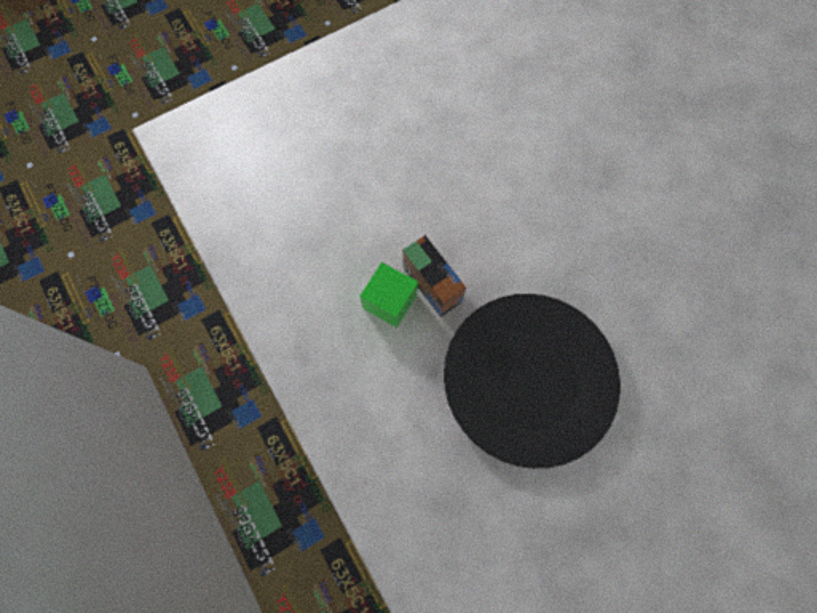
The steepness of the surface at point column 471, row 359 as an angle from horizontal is 21°.
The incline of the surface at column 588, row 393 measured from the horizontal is 21°.
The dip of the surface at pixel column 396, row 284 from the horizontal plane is 0°.
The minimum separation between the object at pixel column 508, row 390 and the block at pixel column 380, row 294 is 6.2 cm.
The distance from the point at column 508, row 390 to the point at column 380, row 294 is 17.8 cm.
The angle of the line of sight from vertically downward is 17°.
